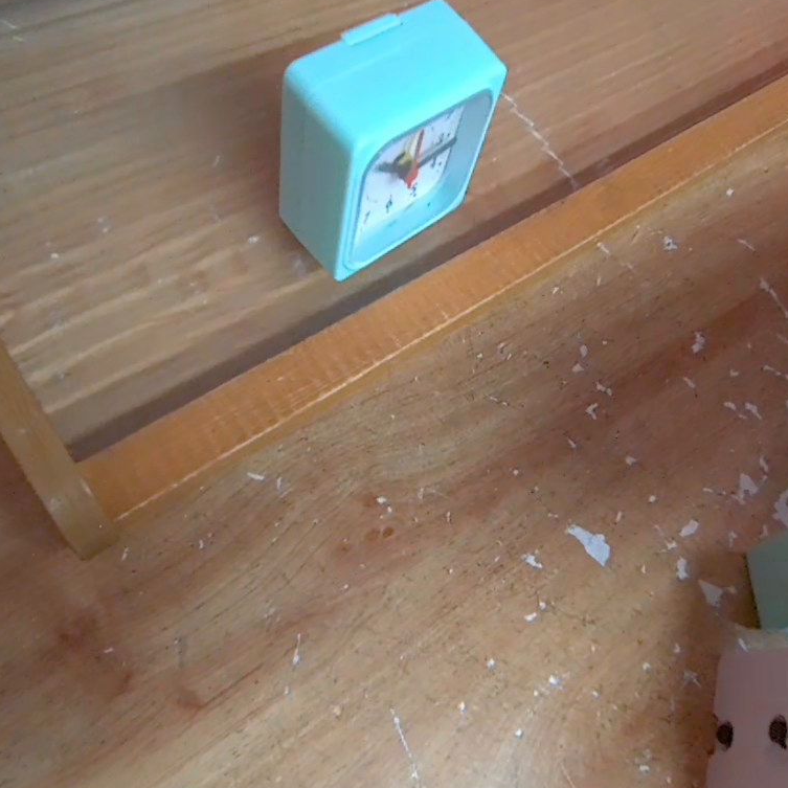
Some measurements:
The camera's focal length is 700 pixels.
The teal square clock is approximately 3 in in width.
